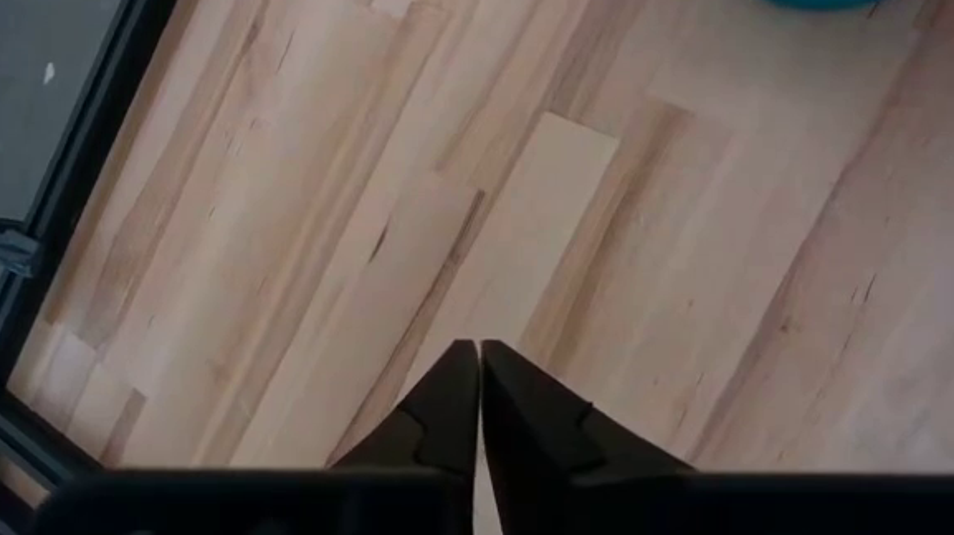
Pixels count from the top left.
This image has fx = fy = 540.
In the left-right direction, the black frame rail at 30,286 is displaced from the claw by 27.9 centimeters left.
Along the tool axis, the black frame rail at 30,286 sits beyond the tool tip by 23.0 centimeters.
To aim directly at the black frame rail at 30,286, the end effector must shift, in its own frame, down.
